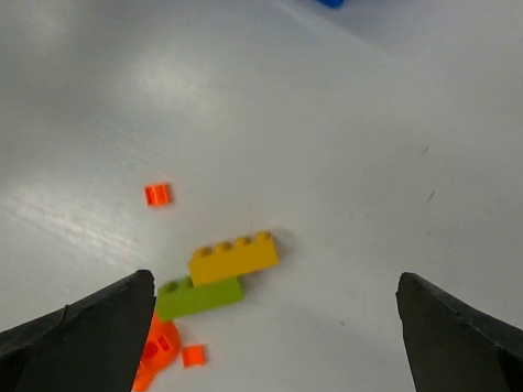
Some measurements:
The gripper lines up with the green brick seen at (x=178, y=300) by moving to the left.
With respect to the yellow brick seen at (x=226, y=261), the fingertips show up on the right side of the frame.
